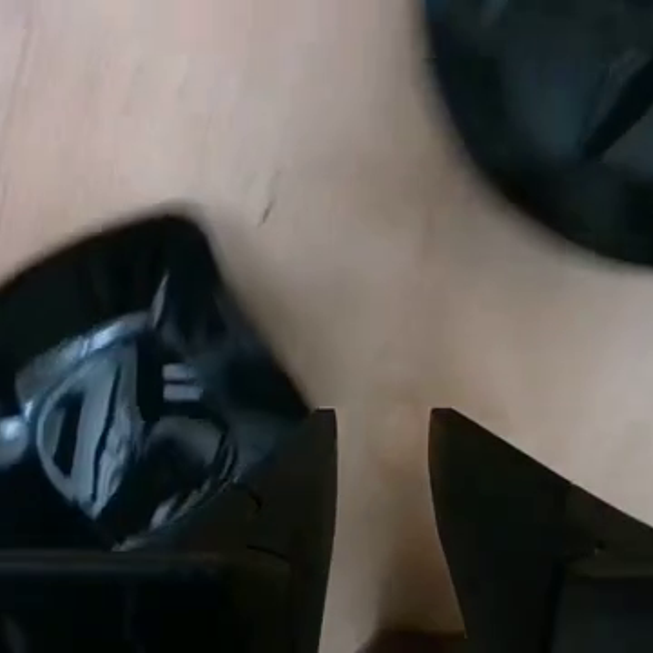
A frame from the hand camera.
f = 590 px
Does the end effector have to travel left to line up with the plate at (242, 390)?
Yes
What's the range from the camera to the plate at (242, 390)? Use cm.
11.7 centimetres
